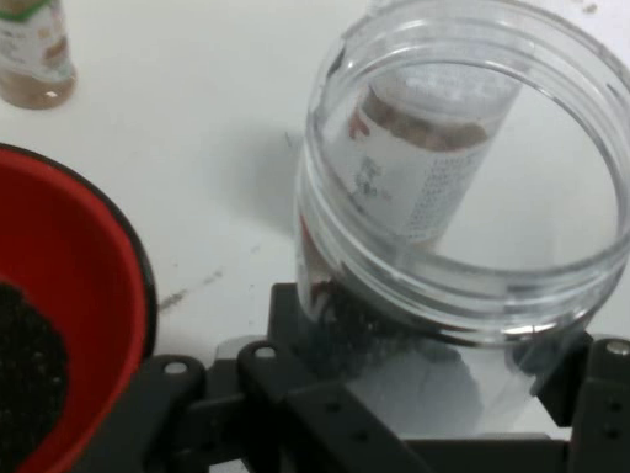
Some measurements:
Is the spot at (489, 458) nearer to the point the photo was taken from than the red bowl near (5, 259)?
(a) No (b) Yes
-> b
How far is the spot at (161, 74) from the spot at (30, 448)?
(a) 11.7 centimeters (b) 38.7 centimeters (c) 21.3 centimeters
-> c
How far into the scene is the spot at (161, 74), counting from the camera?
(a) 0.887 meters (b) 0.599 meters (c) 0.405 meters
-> c
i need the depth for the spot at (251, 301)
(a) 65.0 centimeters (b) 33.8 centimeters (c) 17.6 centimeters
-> b
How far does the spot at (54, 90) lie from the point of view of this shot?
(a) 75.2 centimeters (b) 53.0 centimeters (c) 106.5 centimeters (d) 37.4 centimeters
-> d
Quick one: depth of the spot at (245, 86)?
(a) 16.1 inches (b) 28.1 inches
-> a
